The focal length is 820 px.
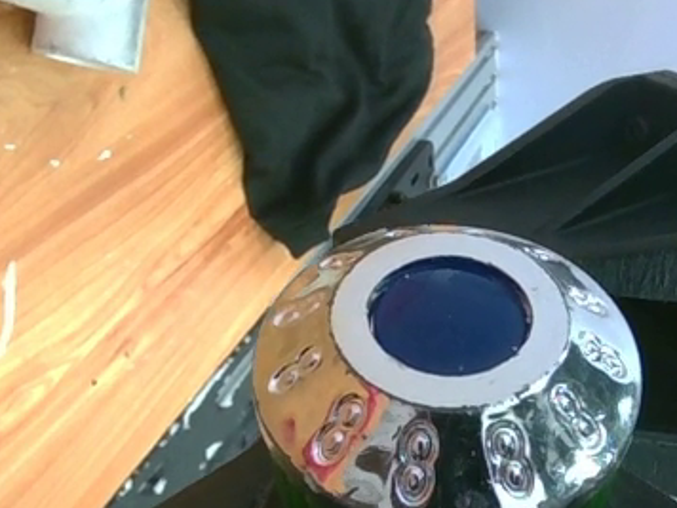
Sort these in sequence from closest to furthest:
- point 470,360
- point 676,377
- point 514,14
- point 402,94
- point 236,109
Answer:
1. point 470,360
2. point 676,377
3. point 236,109
4. point 402,94
5. point 514,14

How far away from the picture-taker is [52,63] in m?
0.303

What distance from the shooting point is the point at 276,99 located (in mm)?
411

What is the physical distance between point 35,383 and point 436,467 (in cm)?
27.8

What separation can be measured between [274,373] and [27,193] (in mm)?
248

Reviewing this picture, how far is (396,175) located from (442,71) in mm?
121

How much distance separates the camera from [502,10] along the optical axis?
2.611ft

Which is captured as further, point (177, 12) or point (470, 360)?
point (177, 12)

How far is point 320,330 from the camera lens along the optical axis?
7.6 centimetres

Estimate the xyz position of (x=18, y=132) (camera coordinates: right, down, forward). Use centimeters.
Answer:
(-10.6, -4.0, 29.3)

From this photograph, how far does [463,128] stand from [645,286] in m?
0.645

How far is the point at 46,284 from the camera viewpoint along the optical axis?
1.030ft

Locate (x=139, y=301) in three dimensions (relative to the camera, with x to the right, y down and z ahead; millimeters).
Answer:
(-84, 21, 365)

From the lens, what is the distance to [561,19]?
30.53 inches

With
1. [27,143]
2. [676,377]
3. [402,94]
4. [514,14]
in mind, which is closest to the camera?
[676,377]

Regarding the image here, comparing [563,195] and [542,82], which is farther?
[542,82]

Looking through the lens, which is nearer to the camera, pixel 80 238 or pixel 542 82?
pixel 80 238

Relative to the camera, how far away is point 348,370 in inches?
2.83

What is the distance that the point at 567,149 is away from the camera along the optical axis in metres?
0.168

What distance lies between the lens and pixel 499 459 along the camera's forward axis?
67 millimetres

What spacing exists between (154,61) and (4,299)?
116mm

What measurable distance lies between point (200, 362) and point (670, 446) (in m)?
0.298

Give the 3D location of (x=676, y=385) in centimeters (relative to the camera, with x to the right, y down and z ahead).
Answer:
(6.4, 2.5, 14.8)
